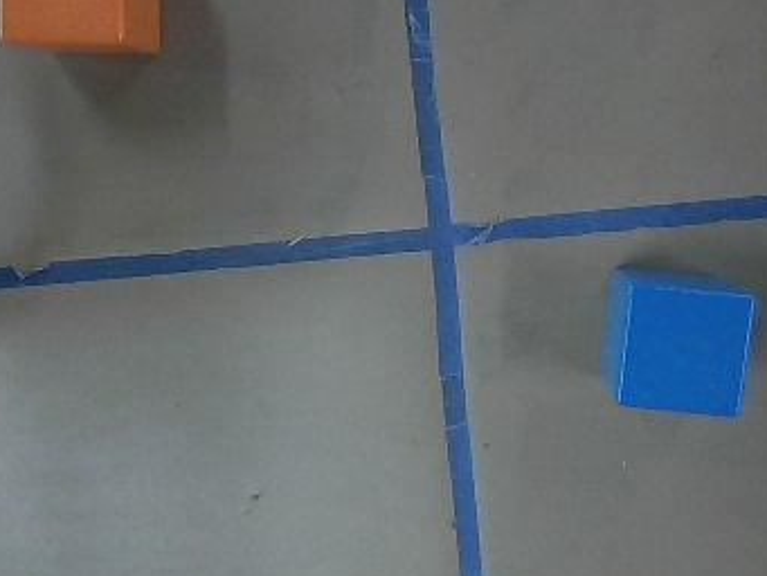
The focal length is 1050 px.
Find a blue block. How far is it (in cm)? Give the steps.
Position in the image: (678, 329)
Endpoints: (669, 409), (685, 275)
Size in pixels = √((685 − 669)² + (409 − 275)²) = 135 px
Physical size ≈ 5.2 cm
Depth = focal length × physical size / size in pixels = 1050 × 5.2 / 135 = 40.4 cm
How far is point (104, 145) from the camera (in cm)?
45.7
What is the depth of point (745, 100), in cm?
44.2
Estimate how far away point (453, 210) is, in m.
0.453
